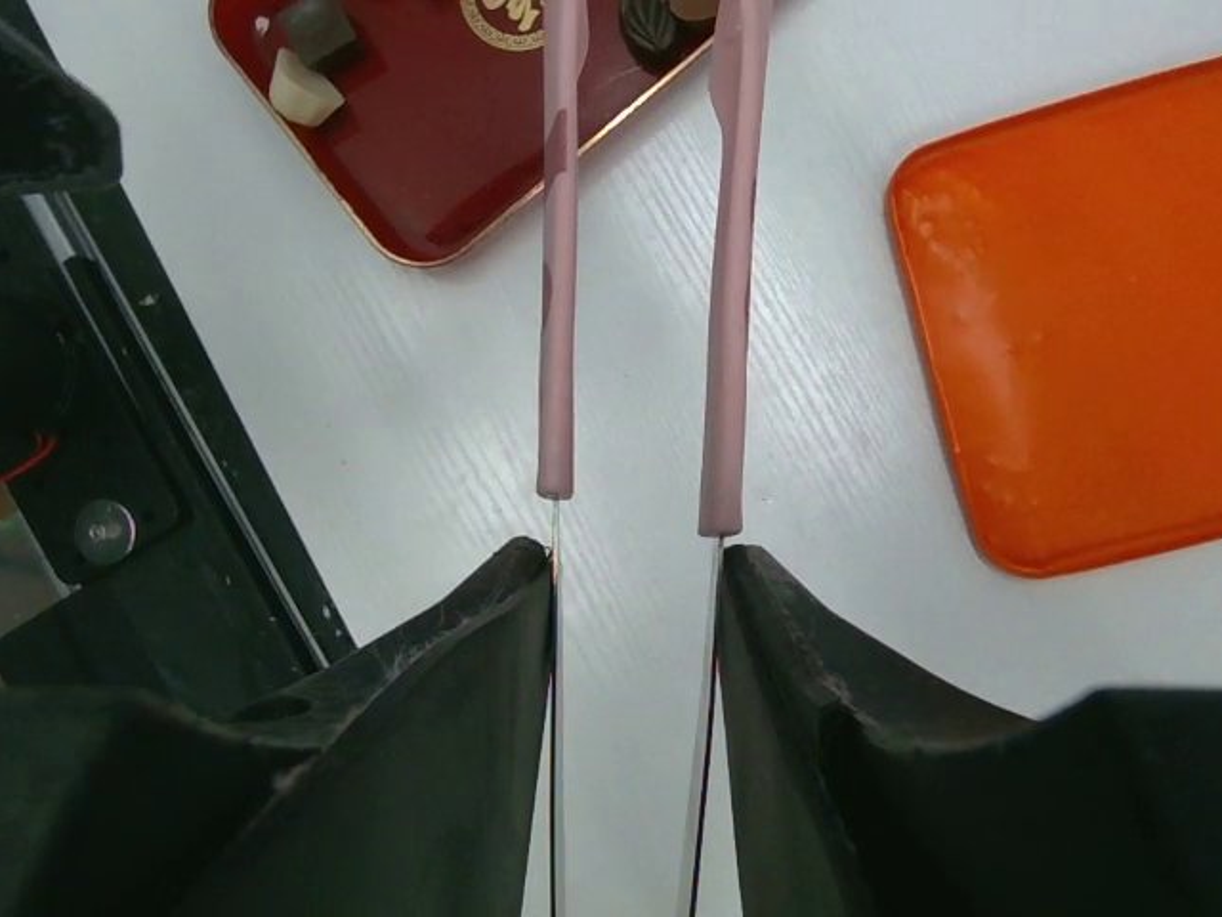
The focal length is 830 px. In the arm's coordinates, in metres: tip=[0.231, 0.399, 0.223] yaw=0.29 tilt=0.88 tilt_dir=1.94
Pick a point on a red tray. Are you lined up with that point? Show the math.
Red tray: pixel (426, 151)
Going straight down, the gripper lands at: (688, 498)
Gap right in the image ≈ -0.117 m
Gap up in the image ≈ 0.154 m
Image right, in the arm's axes = (cos(yaw), sin(yaw)) = (cos(0.29), sin(0.29)) = (0.958, 0.286)
Image up, in the arm's axes = (-sin(yaw), cos(yaw)) = (-0.286, 0.958)
Move = gap right × image right + gap up × image up = -0.117 × (0.958, 0.286) + 0.154 × (-0.286, 0.958) = (-0.156, 0.114) m
Goal = tip + move = (0.231, 0.399) + (-0.156, 0.114) = (0.075, 0.513) m
Distance to move = √((-0.156)² + 0.114²) = 0.193 m
Lined up (within 0.02 m)? 0.193 ≥ 0.02, so no
